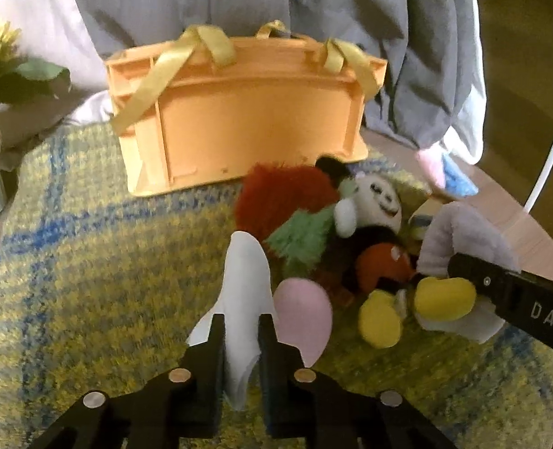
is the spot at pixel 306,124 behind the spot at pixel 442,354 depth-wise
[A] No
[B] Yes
[B] Yes

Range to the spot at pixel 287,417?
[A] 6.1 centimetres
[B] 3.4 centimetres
[A] 6.1 centimetres

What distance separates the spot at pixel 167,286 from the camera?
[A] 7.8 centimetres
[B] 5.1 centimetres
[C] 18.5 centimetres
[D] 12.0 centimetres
[C] 18.5 centimetres

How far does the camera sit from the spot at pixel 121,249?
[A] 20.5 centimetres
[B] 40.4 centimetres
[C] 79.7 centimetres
[A] 20.5 centimetres

